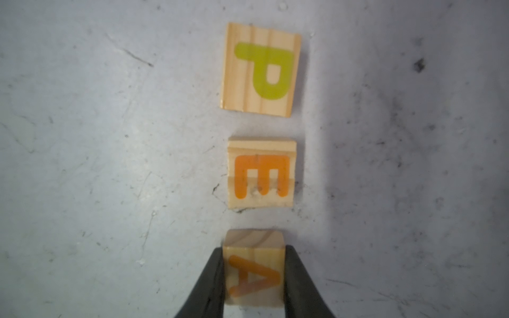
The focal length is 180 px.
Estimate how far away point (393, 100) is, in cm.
9.1
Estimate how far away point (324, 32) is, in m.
0.083
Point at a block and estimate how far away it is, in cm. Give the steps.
Pixel: (262, 52)
Edges: (223, 65), (296, 74)
Span in the image = √((296 − 223)² + (74 − 65)²) = 74 px
Actual span ≈ 2.9 cm
Distance = focal length × actual span / span in the image = 180 × 2.9 / 74 = 7.1 cm
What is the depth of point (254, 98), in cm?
7.2
